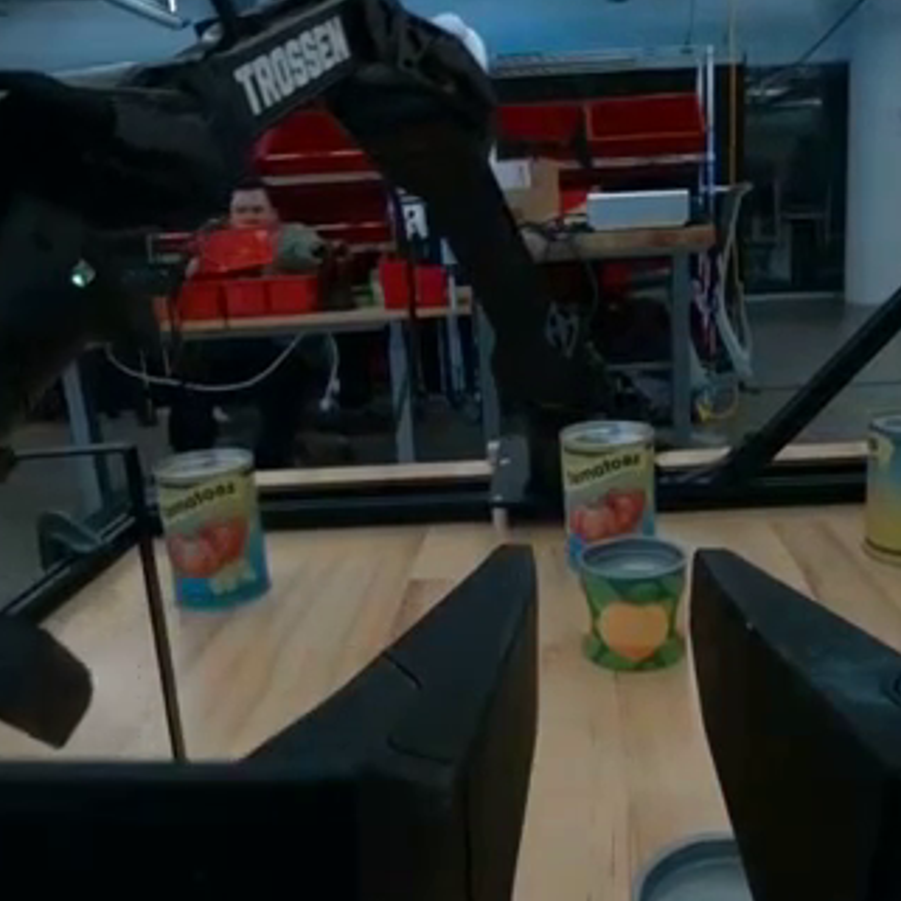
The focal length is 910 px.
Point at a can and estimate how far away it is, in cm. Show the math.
Position in the image: (209, 501)
Opposite edges: (201, 454), (222, 604)
Apparent size = √((222 - 201)² + (604 - 454)²) = 151 px
True size ≈ 10.5 cm
Depth = focal length · true size / apparent size = 910 · 10.5 / 151 = 63.3 cm
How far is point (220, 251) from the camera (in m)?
3.091
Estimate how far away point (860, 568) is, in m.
0.643
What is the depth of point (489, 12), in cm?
509.3
